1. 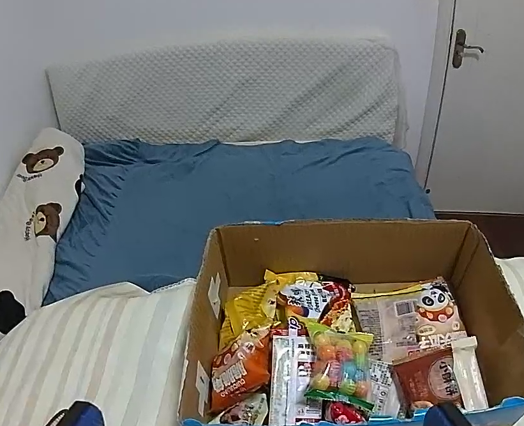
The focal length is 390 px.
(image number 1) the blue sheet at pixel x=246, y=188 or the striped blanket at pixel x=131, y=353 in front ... The striped blanket.
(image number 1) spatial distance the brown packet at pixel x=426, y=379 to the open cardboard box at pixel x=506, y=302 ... 11.8 cm.
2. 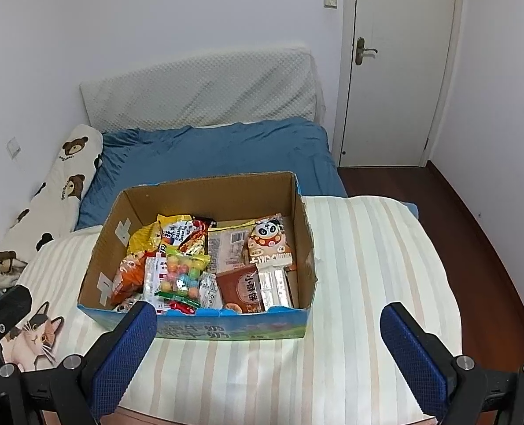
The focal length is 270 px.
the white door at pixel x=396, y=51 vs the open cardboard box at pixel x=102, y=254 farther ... The white door.
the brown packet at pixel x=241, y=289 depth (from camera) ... 34.5 cm.
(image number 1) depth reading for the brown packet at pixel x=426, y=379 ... 31.5 cm.
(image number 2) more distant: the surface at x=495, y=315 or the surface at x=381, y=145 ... The surface at x=381, y=145.
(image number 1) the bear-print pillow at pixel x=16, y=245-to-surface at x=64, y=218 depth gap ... 15.5 cm.
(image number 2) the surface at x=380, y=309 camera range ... 35.5 cm.
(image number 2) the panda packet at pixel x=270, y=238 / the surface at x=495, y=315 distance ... 139.7 cm.
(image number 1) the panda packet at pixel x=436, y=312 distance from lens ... 40.8 cm.
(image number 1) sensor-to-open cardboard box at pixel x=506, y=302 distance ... 33.5 cm.
